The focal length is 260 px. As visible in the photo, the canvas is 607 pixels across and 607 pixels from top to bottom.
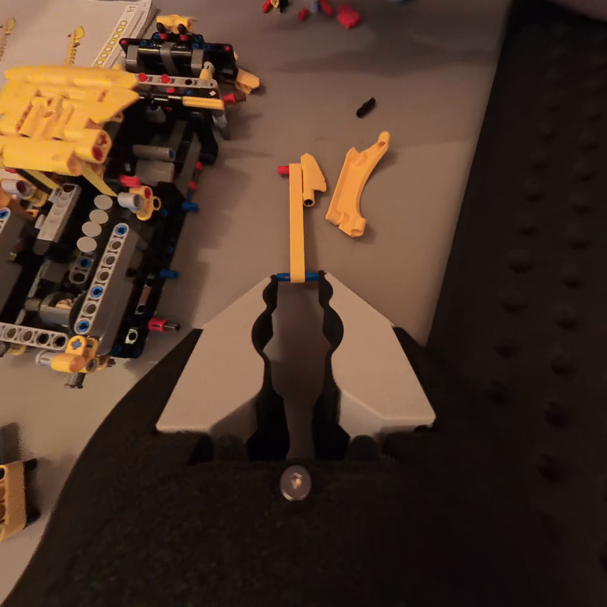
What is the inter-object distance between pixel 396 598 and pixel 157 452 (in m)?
0.05

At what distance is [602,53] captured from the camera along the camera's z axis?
16.5 centimetres

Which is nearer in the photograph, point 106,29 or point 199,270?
point 199,270

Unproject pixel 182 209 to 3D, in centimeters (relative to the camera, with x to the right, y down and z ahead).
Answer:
(-7.9, -6.1, 16.9)

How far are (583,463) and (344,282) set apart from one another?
0.416 feet

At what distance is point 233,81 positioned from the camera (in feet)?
0.65

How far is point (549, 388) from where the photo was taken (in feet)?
0.38

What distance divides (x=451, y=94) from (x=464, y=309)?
16.7cm

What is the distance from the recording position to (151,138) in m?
0.17

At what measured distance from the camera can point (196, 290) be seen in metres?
0.16

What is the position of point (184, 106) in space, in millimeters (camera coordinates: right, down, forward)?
(-71, -118, 153)

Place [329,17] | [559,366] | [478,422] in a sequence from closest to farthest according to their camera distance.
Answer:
[478,422]
[559,366]
[329,17]

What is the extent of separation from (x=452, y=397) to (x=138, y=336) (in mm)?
152

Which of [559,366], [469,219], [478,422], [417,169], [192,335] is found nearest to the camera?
[478,422]

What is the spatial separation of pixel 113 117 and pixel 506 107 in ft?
0.73

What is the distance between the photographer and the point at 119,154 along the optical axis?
0.15 m

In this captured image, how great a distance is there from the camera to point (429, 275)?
15.4 cm

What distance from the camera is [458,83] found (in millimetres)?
191

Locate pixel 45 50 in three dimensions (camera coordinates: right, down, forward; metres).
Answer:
(-0.231, -0.227, 0.229)

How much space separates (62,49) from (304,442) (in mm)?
378

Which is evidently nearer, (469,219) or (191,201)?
(469,219)

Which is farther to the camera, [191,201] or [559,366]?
[191,201]

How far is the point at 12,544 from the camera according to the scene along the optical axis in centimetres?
13.0
